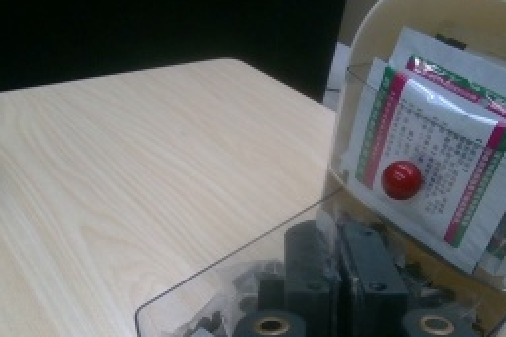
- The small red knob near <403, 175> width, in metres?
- 0.016 metres.
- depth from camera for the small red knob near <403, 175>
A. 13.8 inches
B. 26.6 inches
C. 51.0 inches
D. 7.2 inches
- D
